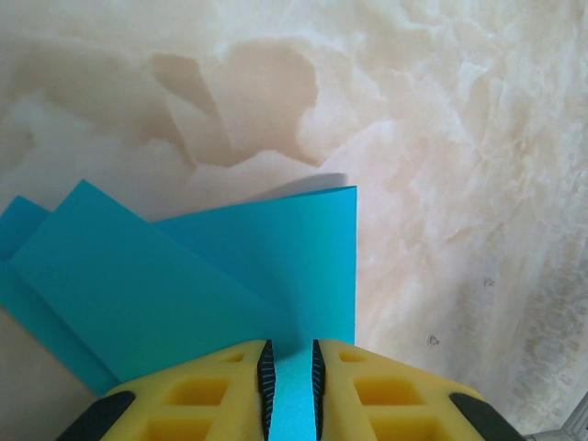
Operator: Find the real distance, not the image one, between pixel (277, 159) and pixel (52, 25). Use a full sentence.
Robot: Going straight from pixel (277, 159) to pixel (52, 25) covers 4.8 centimetres.
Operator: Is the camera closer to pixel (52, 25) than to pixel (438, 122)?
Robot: yes
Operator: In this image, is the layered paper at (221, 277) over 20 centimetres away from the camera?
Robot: no
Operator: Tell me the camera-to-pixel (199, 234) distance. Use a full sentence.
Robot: Looking through the camera, pixel (199, 234) is about 7.3 centimetres away.
